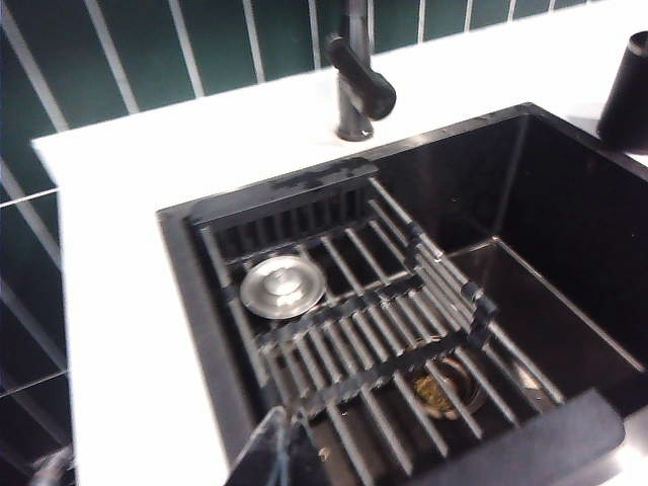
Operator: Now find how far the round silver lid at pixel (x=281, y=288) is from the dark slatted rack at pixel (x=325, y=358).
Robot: The distance separating the dark slatted rack at pixel (x=325, y=358) and the round silver lid at pixel (x=281, y=288) is roughly 0.09 metres.
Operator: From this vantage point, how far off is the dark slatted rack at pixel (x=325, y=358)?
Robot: Looking through the camera, the dark slatted rack at pixel (x=325, y=358) is about 0.42 metres away.
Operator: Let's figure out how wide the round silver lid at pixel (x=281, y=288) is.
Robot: The round silver lid at pixel (x=281, y=288) is approximately 0.09 metres in width.
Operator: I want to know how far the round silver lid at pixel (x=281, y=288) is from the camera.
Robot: The round silver lid at pixel (x=281, y=288) is at a depth of 0.46 metres.
